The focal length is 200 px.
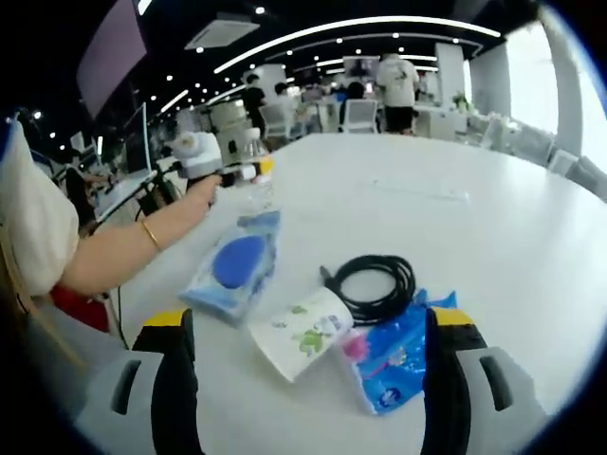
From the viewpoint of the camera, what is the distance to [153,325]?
0.068 metres

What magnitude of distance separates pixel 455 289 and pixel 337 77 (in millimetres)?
5110

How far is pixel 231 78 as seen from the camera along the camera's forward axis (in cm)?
388.5

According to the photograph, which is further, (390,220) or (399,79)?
(399,79)

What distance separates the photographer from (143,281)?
298 mm

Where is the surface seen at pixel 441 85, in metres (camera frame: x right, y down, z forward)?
(3.298, -3.402, 3.250)

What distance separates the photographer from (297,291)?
25.0 centimetres

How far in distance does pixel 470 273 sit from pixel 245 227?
0.392 m

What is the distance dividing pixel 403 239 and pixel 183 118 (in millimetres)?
5617

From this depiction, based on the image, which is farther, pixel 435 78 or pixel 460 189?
pixel 435 78

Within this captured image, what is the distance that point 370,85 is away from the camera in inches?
97.85

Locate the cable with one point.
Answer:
(371,285)

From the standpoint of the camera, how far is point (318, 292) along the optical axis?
0.574 ft

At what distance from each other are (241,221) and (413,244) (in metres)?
0.312

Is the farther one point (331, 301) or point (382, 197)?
point (382, 197)

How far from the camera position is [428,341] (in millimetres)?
73

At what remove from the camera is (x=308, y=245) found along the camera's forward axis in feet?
1.046

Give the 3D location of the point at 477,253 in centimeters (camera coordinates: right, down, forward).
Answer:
(26.4, 4.7, 22.8)

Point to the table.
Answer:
[512,218]
